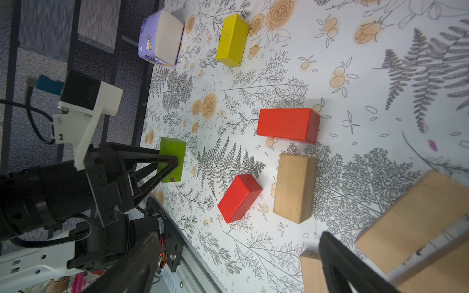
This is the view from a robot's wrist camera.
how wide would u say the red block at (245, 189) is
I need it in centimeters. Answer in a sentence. The width across the red block at (245, 189) works out to 3.7 centimeters.
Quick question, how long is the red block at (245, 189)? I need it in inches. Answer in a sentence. In real life, the red block at (245, 189) is about 2.5 inches long.
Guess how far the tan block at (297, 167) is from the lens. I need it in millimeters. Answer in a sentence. From where the picture was taken, the tan block at (297, 167) is about 158 millimeters away.
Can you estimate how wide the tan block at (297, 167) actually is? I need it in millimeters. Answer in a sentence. The real width of the tan block at (297, 167) is roughly 36 millimeters.
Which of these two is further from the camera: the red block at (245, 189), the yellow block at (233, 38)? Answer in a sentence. From the camera's viewpoint, the farther of the red block at (245, 189) and the yellow block at (233, 38) is the yellow block.
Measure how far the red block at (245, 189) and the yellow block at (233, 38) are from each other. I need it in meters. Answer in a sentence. The distance of the red block at (245, 189) from the yellow block at (233, 38) is about 0.205 meters.
